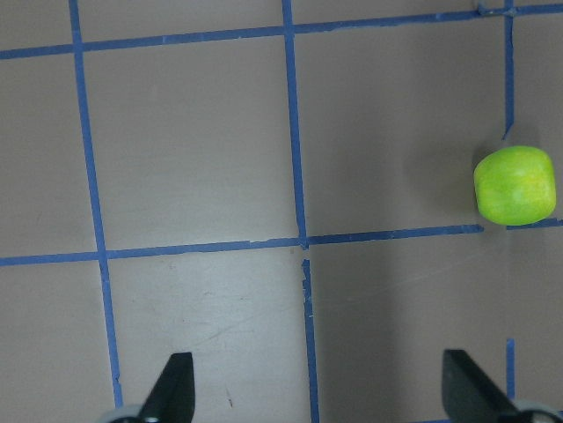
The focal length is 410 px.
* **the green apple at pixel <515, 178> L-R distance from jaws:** 21.5 cm right
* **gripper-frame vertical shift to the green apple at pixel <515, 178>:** 6.4 cm up
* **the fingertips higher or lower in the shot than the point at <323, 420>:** higher
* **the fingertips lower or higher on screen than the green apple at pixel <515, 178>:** lower
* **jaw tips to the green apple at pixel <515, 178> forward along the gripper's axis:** 25.4 cm
